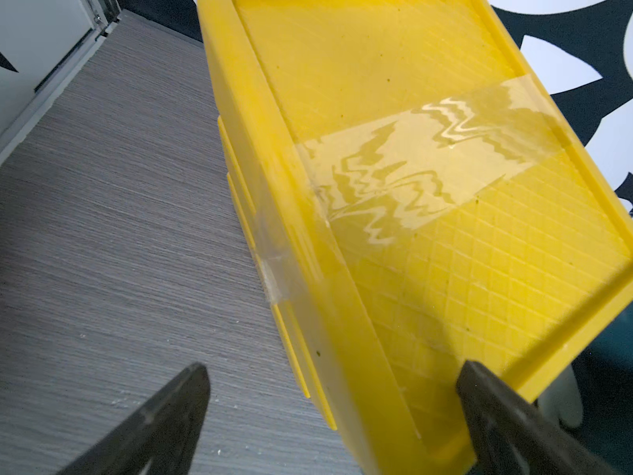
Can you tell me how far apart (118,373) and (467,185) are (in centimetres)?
31.9

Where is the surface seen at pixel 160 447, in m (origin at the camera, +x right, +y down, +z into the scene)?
(-0.043, 0.054, 0.078)

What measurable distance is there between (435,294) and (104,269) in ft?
1.03

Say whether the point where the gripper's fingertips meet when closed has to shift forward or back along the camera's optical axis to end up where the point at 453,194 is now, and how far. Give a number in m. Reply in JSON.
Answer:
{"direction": "forward", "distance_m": 0.020}

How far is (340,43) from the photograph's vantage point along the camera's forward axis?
12.7 cm

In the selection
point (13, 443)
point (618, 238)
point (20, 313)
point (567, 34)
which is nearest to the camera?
point (618, 238)

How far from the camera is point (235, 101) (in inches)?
3.82

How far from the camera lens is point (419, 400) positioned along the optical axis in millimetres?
89

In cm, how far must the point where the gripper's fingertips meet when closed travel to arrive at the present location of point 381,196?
6.8

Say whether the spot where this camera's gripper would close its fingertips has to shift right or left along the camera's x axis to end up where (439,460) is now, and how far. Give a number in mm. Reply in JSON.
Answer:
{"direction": "right", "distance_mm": 34}

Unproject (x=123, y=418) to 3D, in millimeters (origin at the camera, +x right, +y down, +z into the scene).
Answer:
(-170, 149, 248)

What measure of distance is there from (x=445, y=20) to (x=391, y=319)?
6.69 inches

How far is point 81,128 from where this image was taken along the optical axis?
12.43 inches

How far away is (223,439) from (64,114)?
0.37 meters

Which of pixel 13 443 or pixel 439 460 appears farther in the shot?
pixel 13 443

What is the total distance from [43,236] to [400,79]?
0.35m

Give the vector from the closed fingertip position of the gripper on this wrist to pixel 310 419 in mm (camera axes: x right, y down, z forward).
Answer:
(-10, 127, 181)

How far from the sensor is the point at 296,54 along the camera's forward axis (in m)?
0.12

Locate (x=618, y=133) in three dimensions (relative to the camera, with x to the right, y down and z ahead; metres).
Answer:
(0.444, -0.142, 0.362)

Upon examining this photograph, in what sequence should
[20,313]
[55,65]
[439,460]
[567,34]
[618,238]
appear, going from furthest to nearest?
[55,65] → [567,34] → [20,313] → [618,238] → [439,460]

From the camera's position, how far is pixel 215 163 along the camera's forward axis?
1.109 ft

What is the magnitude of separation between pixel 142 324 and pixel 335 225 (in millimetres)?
262

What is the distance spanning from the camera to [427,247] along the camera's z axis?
0.11m

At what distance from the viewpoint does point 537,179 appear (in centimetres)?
13.4

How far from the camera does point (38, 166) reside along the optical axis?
0.29m

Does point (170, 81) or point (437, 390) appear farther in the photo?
point (170, 81)

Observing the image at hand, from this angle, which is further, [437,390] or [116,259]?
[116,259]
